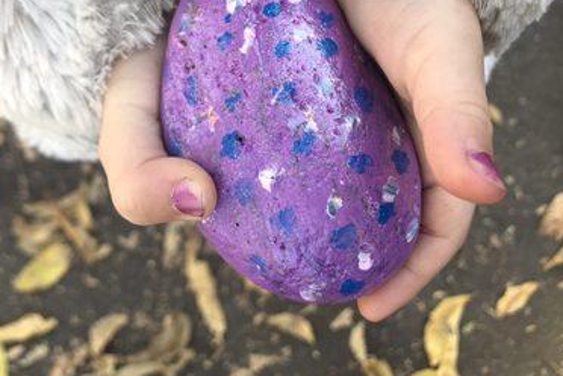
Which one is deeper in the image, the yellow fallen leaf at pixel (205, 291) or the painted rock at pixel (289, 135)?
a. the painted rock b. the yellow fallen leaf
b. the yellow fallen leaf
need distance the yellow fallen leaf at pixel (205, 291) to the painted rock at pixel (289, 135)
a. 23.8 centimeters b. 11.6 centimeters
a. 23.8 centimeters
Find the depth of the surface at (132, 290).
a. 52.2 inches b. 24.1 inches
b. 24.1 inches
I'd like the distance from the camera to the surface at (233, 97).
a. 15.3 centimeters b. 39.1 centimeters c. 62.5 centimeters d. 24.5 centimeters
b. 39.1 centimeters
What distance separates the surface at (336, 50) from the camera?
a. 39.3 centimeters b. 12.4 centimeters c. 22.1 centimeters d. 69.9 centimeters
a. 39.3 centimeters
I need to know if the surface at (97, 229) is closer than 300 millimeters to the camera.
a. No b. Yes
a. No
